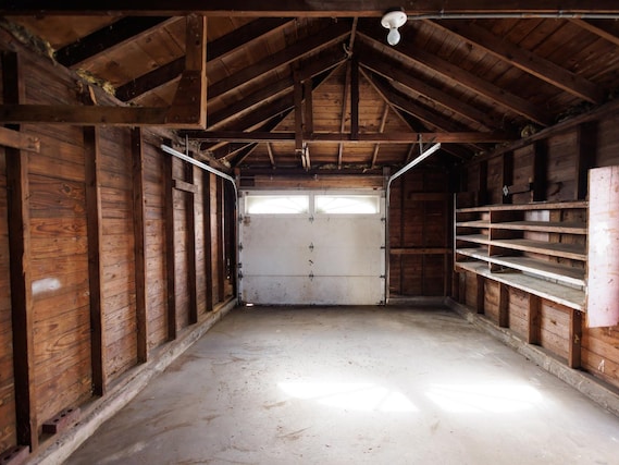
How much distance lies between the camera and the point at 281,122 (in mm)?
4571

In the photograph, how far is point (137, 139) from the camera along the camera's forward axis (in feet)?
9.26

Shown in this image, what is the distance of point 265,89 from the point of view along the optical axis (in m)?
3.58

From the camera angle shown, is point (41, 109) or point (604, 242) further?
point (604, 242)

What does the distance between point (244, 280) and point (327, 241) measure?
1712mm

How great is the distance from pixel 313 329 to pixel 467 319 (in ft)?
7.89

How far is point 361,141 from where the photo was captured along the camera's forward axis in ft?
12.0

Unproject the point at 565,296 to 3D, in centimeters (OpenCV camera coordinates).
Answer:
(219, 55, 261)

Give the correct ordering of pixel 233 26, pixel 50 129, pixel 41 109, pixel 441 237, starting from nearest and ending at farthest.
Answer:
pixel 41 109 < pixel 50 129 < pixel 233 26 < pixel 441 237

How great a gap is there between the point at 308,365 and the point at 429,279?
3450 millimetres

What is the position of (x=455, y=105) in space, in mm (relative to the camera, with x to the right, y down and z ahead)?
(1684, -1467, 3561)

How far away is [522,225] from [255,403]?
3042 mm

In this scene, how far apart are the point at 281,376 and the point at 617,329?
9.39 ft

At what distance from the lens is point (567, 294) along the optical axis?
2679mm

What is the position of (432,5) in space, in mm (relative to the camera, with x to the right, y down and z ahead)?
(652, -1196, 1637)

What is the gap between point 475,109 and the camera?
363cm

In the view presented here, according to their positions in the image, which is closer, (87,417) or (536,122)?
(87,417)

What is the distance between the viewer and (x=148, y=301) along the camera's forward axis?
317cm

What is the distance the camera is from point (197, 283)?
14.6ft

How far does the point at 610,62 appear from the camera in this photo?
2284 mm

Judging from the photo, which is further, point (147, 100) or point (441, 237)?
point (441, 237)

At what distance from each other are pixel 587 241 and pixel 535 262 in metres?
1.00

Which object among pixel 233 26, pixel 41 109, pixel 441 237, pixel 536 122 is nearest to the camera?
pixel 41 109
